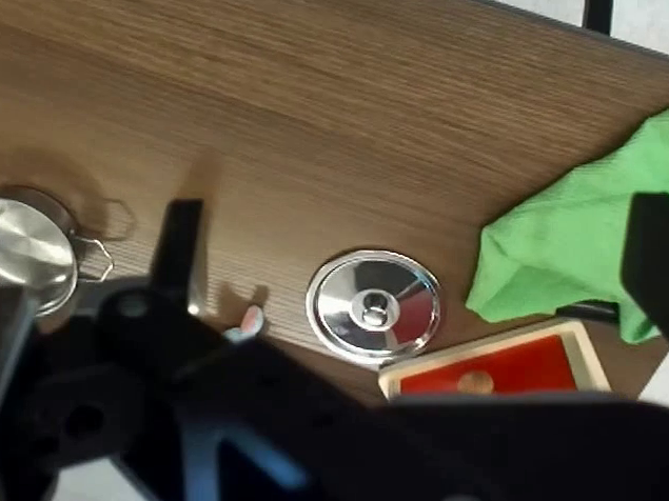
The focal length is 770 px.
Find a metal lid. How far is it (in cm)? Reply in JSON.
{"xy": [375, 300], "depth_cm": 55.0}
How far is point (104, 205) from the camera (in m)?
0.559
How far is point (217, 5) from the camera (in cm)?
48.2
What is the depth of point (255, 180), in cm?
52.8
